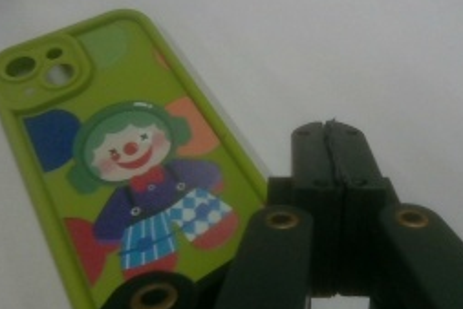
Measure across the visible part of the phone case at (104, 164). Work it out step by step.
Real size ≈ 7.6 cm
Edges: (30, 193), (222, 120)
Size in the image = sqrt((222 - 30)^2 + (193 - 120)^2) = 205 px
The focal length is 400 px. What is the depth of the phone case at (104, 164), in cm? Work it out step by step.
Depth = focal length * real size / size in the image = 400 * 7.6 / 205 = 14.8 cm
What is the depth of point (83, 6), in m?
0.214
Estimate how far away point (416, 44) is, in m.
0.215
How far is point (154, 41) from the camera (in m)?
0.188
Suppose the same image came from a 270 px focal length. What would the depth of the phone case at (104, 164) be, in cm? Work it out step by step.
Depth = focal length * real size / size in the image = 270 * 7.6 / 205 = 10.0 cm
